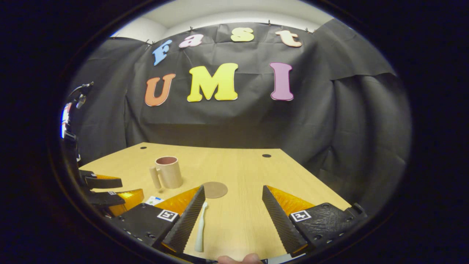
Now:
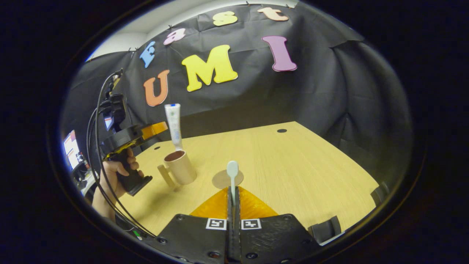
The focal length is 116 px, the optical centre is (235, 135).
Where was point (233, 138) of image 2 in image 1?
[219, 154]
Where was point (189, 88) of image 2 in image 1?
[189, 98]
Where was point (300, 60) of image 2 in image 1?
[298, 91]
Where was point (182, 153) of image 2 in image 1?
[175, 159]
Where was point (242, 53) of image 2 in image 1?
[247, 75]
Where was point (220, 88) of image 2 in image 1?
[218, 105]
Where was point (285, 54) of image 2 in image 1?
[286, 84]
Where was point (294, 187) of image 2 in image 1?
hidden
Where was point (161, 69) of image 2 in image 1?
[168, 72]
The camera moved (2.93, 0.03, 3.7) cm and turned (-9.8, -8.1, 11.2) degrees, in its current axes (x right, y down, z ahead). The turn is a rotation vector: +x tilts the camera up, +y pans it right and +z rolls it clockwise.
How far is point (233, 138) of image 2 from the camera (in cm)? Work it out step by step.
Match in image 1: (219, 154)
Lens distortion: small
With the camera's turn undone = (219, 154) rotated by (9.8, 8.1, -11.2) degrees = (238, 135)
Shift in x = 238 − 233 = 5 px, too small to triangulate
Estimated depth ≈ 62.9 cm
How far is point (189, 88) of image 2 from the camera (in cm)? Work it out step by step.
Match in image 1: (189, 98)
Lens distortion: too large to triangulate
Estimated depth ≈ 66.7 cm
